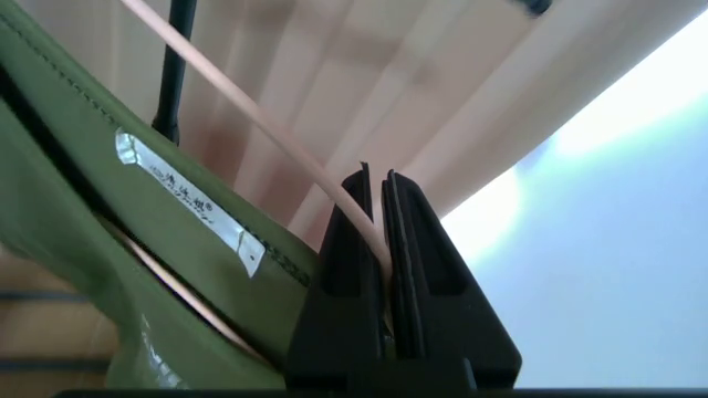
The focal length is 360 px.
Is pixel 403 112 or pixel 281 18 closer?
pixel 281 18

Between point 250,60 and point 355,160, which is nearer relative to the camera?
point 250,60

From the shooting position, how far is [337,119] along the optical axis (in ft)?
2.488

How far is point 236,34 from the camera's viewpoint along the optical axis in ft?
1.841

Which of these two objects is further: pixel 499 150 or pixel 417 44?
pixel 499 150

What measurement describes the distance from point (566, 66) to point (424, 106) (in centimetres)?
27.6

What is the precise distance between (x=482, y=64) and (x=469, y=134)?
183mm

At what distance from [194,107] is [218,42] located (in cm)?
17.5

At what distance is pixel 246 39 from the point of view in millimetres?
568

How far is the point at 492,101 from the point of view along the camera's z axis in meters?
0.745

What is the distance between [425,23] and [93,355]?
1.008m

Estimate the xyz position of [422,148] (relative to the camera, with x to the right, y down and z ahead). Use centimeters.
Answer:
(17.2, -12.7, 88.1)

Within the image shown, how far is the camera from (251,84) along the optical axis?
0.650 m

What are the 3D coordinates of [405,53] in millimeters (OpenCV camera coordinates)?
(96, -263, 643)

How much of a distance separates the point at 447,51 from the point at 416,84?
0.085 meters

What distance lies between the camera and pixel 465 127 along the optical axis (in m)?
0.817

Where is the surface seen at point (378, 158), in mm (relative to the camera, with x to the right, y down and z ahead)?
(68, -104, 897)

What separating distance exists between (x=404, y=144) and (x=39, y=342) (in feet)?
3.089

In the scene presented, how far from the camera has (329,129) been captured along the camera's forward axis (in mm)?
781

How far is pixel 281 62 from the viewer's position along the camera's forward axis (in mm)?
617

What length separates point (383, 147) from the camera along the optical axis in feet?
2.839
